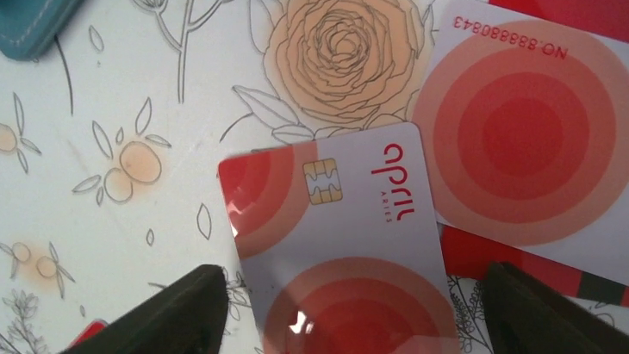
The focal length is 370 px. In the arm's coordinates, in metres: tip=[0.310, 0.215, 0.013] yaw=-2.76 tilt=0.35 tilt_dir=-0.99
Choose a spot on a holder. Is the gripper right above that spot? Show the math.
Holder: at (36, 3)
Spot straight below the gripper: (360, 275)
Gap right in the picture ~ -0.081 m
Gap up in the picture ~ 0.072 m
Picture right, in the arm's axes = (cos(yaw), sin(yaw)) = (cos(-2.76), sin(-2.76)) = (-0.928, -0.372)
Picture up, in the arm's axes = (-sin(yaw), cos(yaw)) = (0.372, -0.928)
Move = gap right * picture right + gap up * picture up = -0.081 * (-0.928, -0.372) + 0.072 * (0.372, -0.928) = (0.102, -0.037) m
New position = tip + move = (0.310, 0.215) + (0.102, -0.037) = (0.412, 0.178) m
Length of the move = sqrt(0.102**2 + (-0.037)**2) = 0.109 m
Lined up (within 0.02 m)? 0.109 >= 0.02, so no
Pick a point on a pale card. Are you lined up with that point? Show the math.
Pale card: at (346, 208)
Spot straight below the gripper: (360, 275)
Gap right in the picture ~ -0.003 m
Gap up in the picture ~ 0.019 m
Picture right, in the arm's axes = (cos(yaw), sin(yaw)) = (cos(-2.76), sin(-2.76)) = (-0.928, -0.372)
Picture up, in the arm's axes = (-sin(yaw), cos(yaw)) = (0.372, -0.928)
Move = gap right * picture right + gap up * picture up = -0.003 * (-0.928, -0.372) + 0.019 * (0.372, -0.928) = (0.010, -0.017) m
New position = tip + move = (0.310, 0.215) + (0.010, -0.017) = (0.320, 0.198) m
Length of the move = sqrt(0.010**2 + (-0.017)**2) = 0.01972 m
Lined up (within 0.02 m)? 0.01972 < 0.02, so yes
